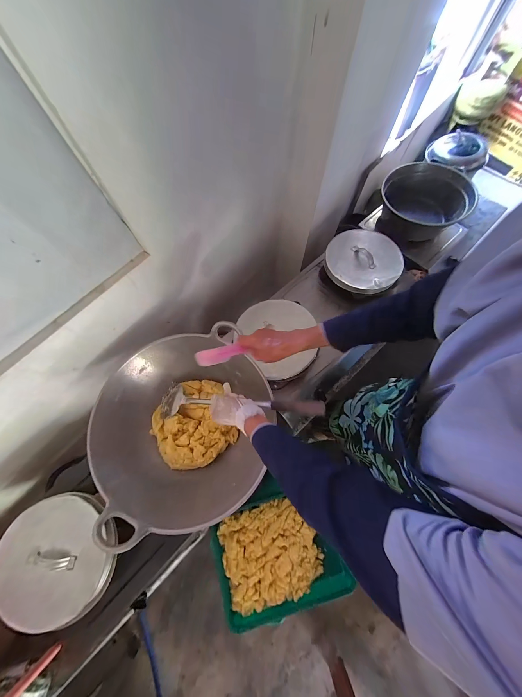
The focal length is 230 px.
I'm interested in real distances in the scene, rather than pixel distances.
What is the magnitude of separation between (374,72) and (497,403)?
0.943 meters

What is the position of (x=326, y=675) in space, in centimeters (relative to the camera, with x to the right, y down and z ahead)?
(24.9, 124.3, 89.4)

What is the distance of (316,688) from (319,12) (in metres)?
1.943

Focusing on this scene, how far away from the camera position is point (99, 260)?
19.38 inches

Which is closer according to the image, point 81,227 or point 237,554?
point 81,227

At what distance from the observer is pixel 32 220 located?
379 mm

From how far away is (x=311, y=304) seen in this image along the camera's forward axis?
84.9cm

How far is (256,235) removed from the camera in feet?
2.859

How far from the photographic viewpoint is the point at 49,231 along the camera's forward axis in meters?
0.403

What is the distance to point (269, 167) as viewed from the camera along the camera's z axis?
67.9 centimetres

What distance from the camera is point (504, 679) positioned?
0.122 metres

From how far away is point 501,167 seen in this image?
1.578 metres

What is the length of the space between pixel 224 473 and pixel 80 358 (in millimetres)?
474

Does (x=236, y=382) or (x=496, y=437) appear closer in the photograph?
(x=496, y=437)

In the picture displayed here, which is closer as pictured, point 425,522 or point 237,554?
point 425,522

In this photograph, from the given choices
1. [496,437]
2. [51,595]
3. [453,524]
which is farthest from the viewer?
[51,595]

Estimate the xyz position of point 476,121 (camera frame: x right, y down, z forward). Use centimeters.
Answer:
(130.9, -138.1, 142.8)

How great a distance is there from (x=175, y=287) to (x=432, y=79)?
2.198m

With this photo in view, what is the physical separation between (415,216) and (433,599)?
109.5cm

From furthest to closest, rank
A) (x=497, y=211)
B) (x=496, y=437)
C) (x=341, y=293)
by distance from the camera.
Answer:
(x=497, y=211) > (x=341, y=293) > (x=496, y=437)

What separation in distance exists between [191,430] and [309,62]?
894mm

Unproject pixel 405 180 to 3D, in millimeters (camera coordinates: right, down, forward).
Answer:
(536, -621, 870)

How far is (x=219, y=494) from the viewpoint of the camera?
55.9cm
